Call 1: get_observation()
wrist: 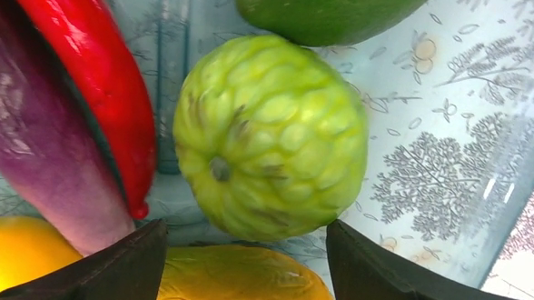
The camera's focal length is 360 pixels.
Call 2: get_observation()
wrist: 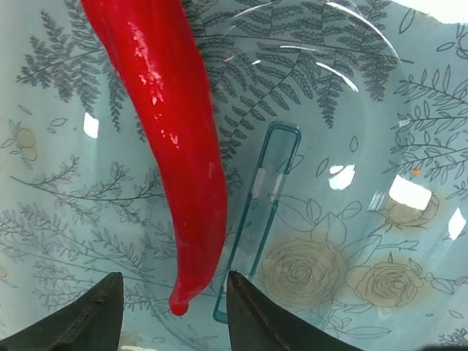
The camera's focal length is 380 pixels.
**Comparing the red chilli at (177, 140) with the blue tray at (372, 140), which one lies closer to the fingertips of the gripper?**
the red chilli

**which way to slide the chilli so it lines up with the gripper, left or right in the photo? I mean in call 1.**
right

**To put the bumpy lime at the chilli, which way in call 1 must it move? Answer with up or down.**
up

